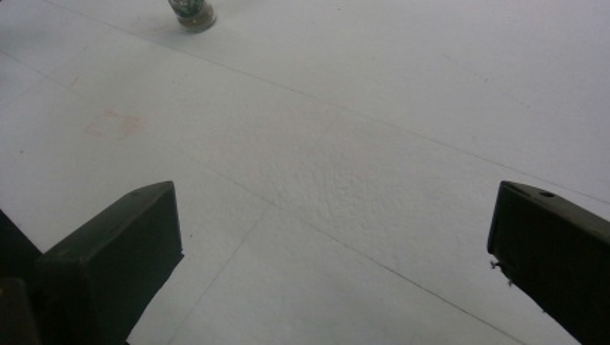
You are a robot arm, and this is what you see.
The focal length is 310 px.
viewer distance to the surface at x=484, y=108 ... 221 mm
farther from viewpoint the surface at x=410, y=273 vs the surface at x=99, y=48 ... The surface at x=99, y=48
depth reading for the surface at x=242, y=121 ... 249 mm
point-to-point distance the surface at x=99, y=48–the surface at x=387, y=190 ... 345 mm
